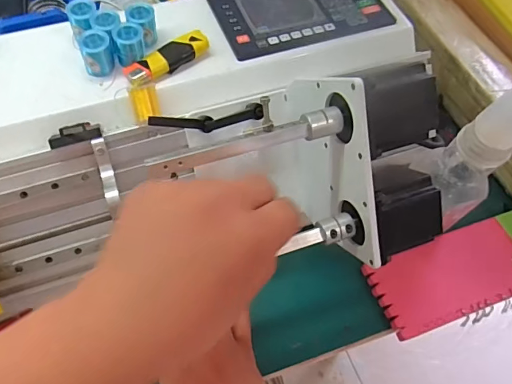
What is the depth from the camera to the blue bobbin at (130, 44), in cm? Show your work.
Edge pixels: (127, 22), (127, 66)
Actual span across the line of sight ≈ 3.9 cm
Apparent span = 66 - 22 = 44 px
Focal length ≈ 420 px
Distance = focal length · actual span / apparent span = 420 · 3.9 / 44 = 37.2 cm
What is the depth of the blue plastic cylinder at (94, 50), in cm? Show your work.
Edge pixels: (90, 29), (105, 77)
Actual span across the line of sight ≈ 4.3 cm
Apparent span = √((105 - 90)² + (77 - 29)²) = 50 px
Distance = focal length · actual span / apparent span = 420 · 4.3 / 50 = 36.1 cm
